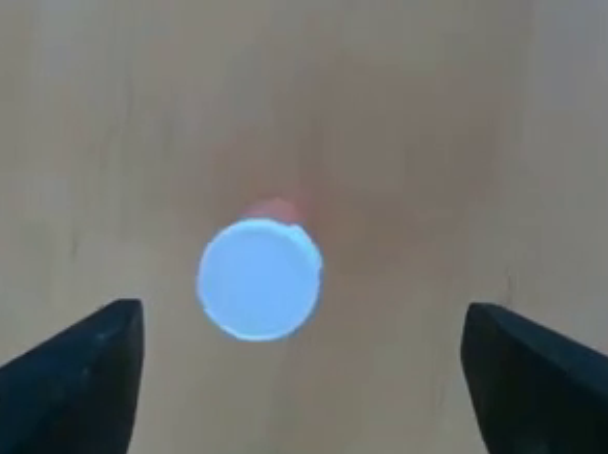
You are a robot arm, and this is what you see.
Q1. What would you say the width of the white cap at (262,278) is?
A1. around 3 centimeters

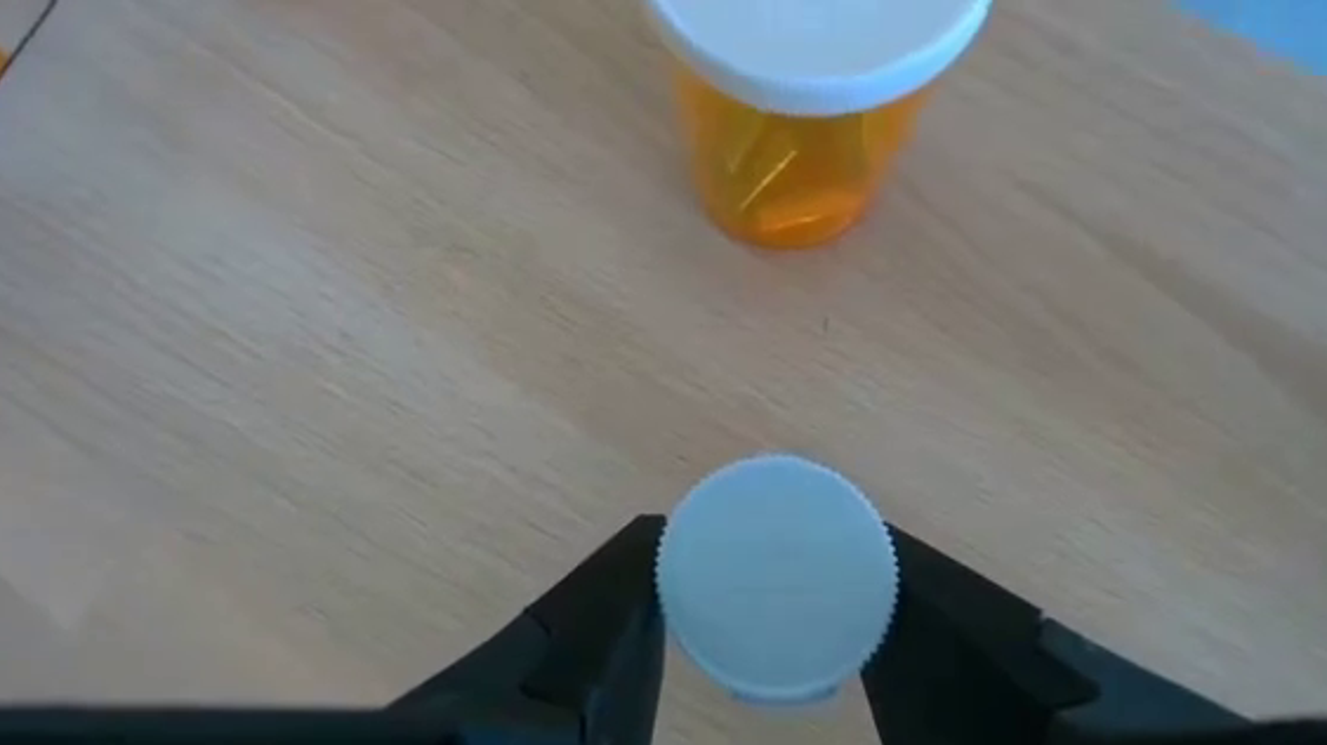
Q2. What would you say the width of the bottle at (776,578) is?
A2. around 3 centimeters

